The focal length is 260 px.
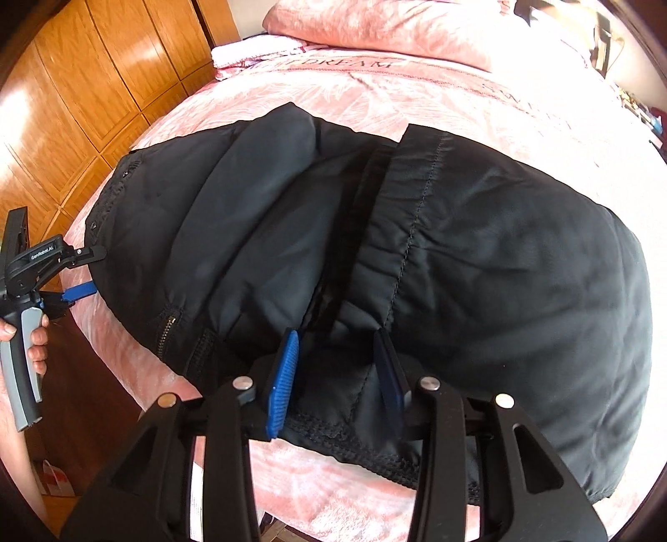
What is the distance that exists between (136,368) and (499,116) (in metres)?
0.501

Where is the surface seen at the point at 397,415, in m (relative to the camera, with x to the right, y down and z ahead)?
(0.019, 0.043, 0.068)

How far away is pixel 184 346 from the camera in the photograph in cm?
13.5

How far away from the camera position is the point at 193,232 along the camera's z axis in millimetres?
165

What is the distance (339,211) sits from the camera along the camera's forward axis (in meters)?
0.149

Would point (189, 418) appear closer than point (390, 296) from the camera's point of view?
Yes

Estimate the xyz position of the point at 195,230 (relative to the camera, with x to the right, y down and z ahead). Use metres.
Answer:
(-0.102, -0.032, 0.166)

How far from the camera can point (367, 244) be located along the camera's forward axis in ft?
0.405

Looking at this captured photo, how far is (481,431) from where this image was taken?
0.198 ft

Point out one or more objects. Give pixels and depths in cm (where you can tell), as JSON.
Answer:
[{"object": "pants", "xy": [480, 267], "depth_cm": 11.1}, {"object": "wooden wardrobe", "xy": [84, 84]}]

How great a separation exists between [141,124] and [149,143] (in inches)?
49.94

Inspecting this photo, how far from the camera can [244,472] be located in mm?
42

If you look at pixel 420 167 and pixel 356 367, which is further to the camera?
pixel 420 167

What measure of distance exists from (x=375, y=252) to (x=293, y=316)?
54mm

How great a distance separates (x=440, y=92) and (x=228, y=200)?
13.33 inches

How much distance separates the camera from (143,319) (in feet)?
0.494

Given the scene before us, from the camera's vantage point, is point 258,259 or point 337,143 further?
point 337,143

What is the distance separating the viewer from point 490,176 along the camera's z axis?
0.409ft
